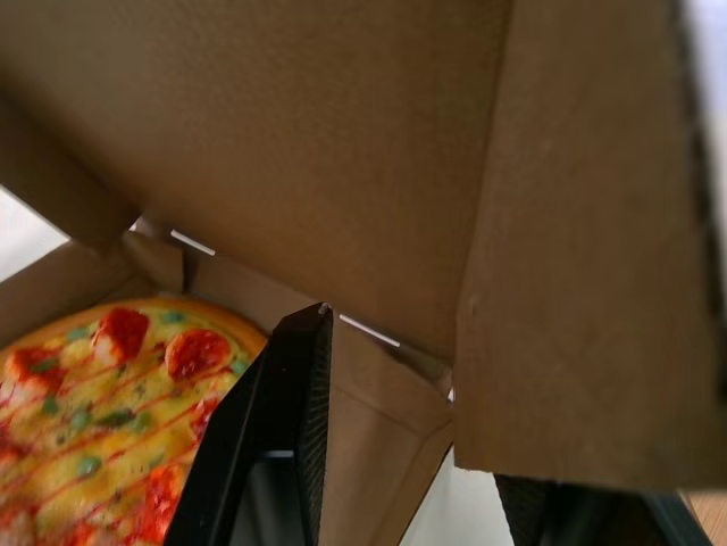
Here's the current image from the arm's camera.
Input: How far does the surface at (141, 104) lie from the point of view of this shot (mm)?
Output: 104
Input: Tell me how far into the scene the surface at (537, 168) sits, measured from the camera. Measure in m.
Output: 0.069
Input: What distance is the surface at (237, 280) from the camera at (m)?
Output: 0.255
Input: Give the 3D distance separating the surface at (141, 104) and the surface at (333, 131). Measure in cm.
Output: 5.3
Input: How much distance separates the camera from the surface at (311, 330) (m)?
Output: 0.076
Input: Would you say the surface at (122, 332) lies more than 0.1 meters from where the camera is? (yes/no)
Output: yes
